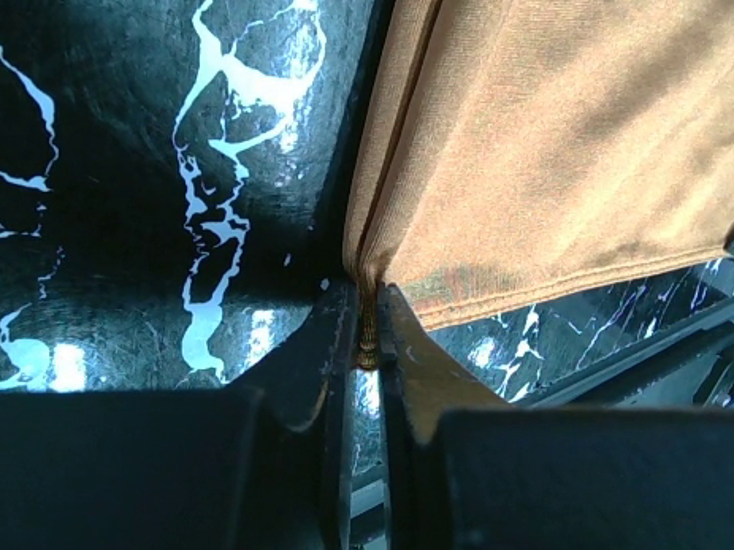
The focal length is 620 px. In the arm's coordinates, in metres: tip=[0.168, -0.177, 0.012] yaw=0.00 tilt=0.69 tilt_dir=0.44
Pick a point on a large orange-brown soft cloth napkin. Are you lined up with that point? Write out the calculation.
Large orange-brown soft cloth napkin: pixel (631, 8)
Going straight down, the gripper lands at: (370, 296)
Offset right in the image ~ 0.086 m
Offset up in the image ~ 0.055 m
Image right, in the arm's axes = (cos(yaw), sin(yaw)) = (cos(0.00), sin(0.00)) = (1.000, 0.000)
Image up, in the arm's axes = (-sin(yaw), cos(yaw)) = (0.000, 1.000)
Move = offset right * image right + offset up * image up = 0.086 * (1.000, 0.000) + 0.055 * (0.000, 1.000) = (0.086, 0.055) m
Goal = tip + move = (0.168, -0.177) + (0.086, 0.055) = (0.254, -0.122) m
Length of the move = sqrt(0.086**2 + 0.055**2) = 0.102 m
Lined up (within 0.02 m)? 0.102 >= 0.02, so no
